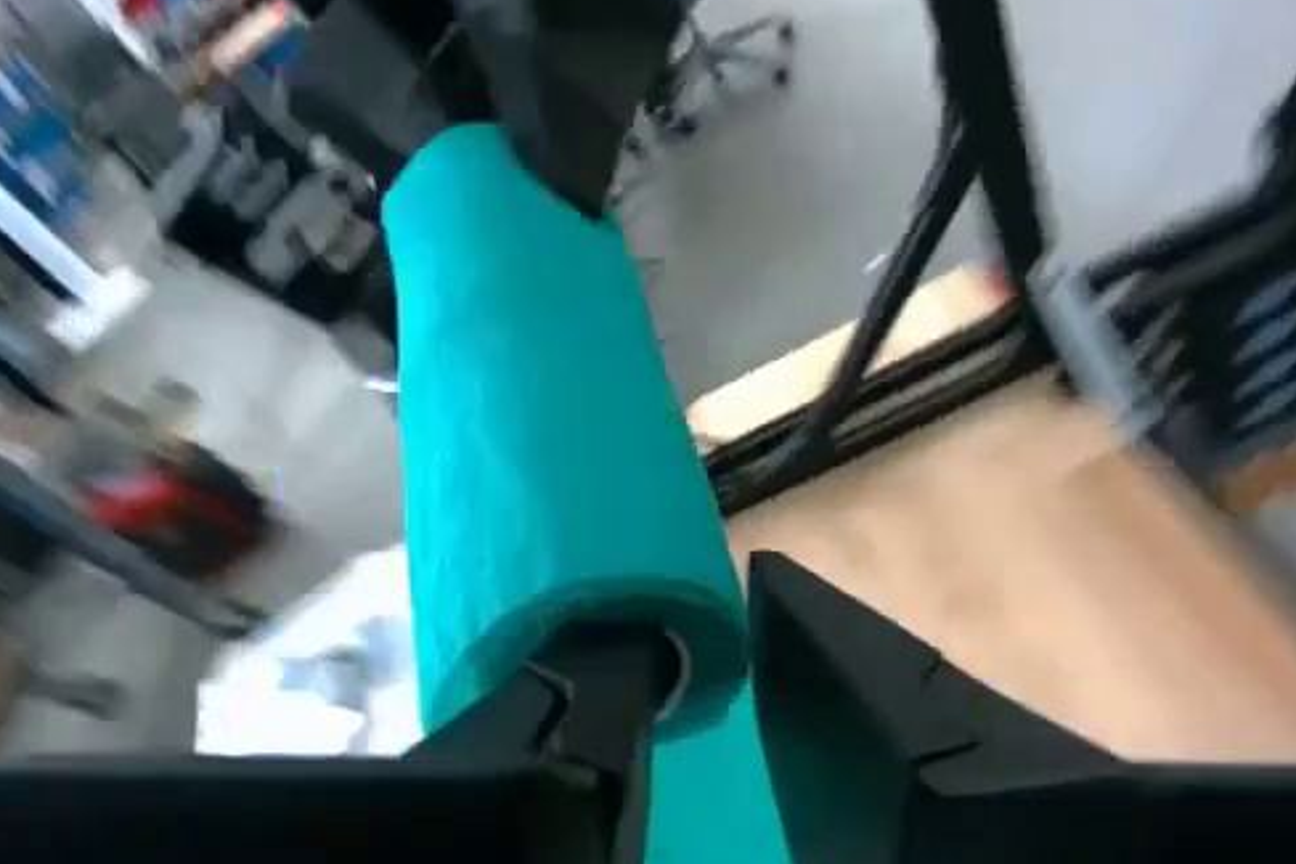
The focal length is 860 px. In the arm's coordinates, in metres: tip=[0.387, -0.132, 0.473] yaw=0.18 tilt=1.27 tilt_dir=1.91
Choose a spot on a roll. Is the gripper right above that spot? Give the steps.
Roll: pixel (544, 465)
Going straight down, the gripper lands at: (707, 591)
Gap right in the picture: about -0.009 m
Gap up in the picture: about 0.004 m
Picture right, in the arm's axes = (cos(yaw), sin(yaw)) = (cos(0.18), sin(0.18)) = (0.984, 0.179)
Picture up, in the arm's axes = (-sin(yaw), cos(yaw)) = (-0.179, 0.984)
Move = gap right * picture right + gap up * picture up = -0.009 * (0.984, 0.179) + 0.004 * (-0.179, 0.984) = (-0.010, 0.002) m
Target = tip + move = (0.387, -0.132) + (-0.010, 0.002) = (0.377, -0.130) m
Distance to move = sqrt((-0.010)^2 + 0.002^2) = 0.010 m
Lined up (within 0.02 m)? 0.010 < 0.02, so yes
